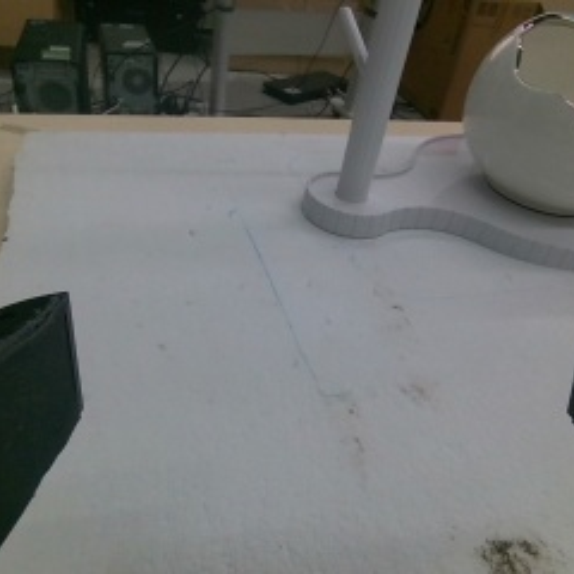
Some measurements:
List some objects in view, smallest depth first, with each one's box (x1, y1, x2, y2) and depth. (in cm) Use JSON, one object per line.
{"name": "black speaker", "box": [12, 19, 91, 115], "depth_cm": 131.3}
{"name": "black speaker", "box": [98, 24, 158, 115], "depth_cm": 151.2}
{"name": "cardboard box", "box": [399, 0, 543, 122], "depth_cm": 220.8}

